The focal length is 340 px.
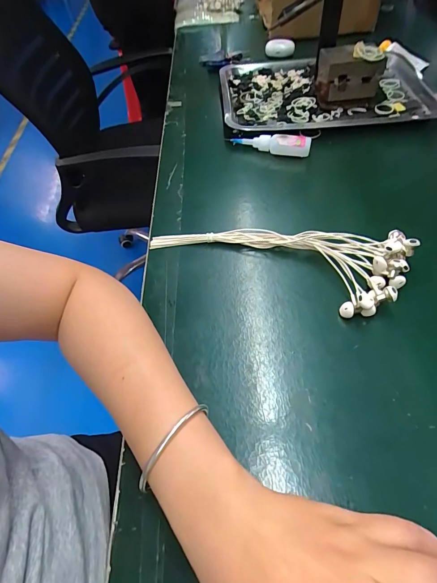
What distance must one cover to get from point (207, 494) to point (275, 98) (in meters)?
0.625

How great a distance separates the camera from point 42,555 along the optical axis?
0.907ft

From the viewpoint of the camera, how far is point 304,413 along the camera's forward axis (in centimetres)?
28.1

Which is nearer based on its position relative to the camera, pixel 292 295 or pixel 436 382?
pixel 436 382

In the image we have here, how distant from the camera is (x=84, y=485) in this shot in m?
0.351

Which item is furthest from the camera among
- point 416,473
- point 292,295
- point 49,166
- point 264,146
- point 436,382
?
point 49,166

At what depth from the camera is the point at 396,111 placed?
0.553 meters

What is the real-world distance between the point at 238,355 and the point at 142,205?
2.199ft

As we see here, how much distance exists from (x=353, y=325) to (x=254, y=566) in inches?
9.03

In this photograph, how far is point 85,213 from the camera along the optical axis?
0.929 metres

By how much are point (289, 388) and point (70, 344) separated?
0.606 feet

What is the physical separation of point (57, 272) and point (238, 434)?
19.8cm

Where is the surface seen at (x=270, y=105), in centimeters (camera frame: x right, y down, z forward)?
(9.1, -32.4, 59.1)

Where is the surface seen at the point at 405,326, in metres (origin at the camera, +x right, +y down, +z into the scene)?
(0.178, 0.033, 0.322)

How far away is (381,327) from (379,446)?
10.9cm

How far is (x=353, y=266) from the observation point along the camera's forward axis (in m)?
0.354

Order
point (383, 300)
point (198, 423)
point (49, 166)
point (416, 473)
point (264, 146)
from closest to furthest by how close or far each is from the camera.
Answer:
1. point (198, 423)
2. point (416, 473)
3. point (383, 300)
4. point (264, 146)
5. point (49, 166)

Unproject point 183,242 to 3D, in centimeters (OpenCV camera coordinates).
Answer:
(-4.2, -5.9, 40.9)

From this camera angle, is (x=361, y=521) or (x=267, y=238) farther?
(x=267, y=238)

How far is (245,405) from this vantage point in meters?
0.289

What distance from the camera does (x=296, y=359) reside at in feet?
1.023

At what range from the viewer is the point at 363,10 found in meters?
0.728
